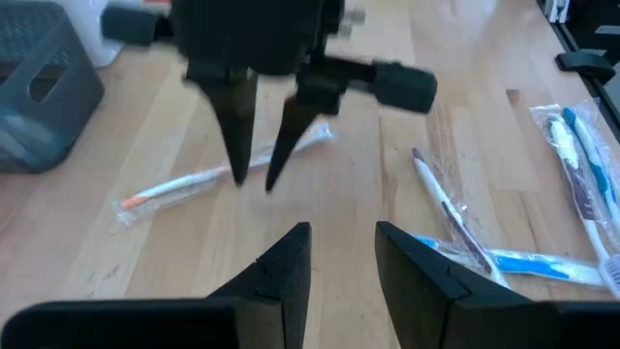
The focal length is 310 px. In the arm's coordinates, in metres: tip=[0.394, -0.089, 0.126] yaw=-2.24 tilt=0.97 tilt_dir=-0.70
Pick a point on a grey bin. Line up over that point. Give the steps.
Grey bin: pixel (50, 82)
Going straight down, the gripper lands at: (319, 315)
Gap right in the image ≈ -0.234 m
Gap up in the image ≈ 0.173 m
Image right, in the arm's axes = (cos(yaw), sin(yaw)) = (cos(-2.24), sin(-2.24)) = (-0.620, -0.784)
Image up, in the arm's axes = (-sin(yaw), cos(yaw)) = (0.784, -0.620)
Move = gap right * image right + gap up * image up = -0.234 * (-0.620, -0.784) + 0.173 * (0.784, -0.620) = (0.281, 0.076) m
New position = tip + move = (0.394, -0.089) + (0.281, 0.076) = (0.675, -0.013) m
Length of the move = sqrt(0.281^2 + 0.076^2) = 0.291 m
Lined up already (within 0.02 m)? 0.291 >= 0.02, so no
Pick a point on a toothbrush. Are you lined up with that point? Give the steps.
Toothbrush: pixel (563, 139)
Going straight down, the gripper lands at: (319, 315)
Gap right in the image ≈ 0.231 m
Gap up in the image ≈ 0.152 m
Image right, in the arm's axes = (cos(yaw), sin(yaw)) = (cos(-2.24), sin(-2.24)) = (-0.620, -0.784)
Image up, in the arm's axes = (-sin(yaw), cos(yaw)) = (0.784, -0.620)
Move = gap right * image right + gap up * image up = 0.231 * (-0.620, -0.784) + 0.152 * (0.784, -0.620) = (-0.024, -0.275) m
New position = tip + move = (0.394, -0.089) + (-0.024, -0.275) = (0.370, -0.364) m
Length of the move = sqrt((-0.024)^2 + (-0.275)^2) = 0.276 m
Lined up (within 0.02 m)? 0.276 >= 0.02, so no
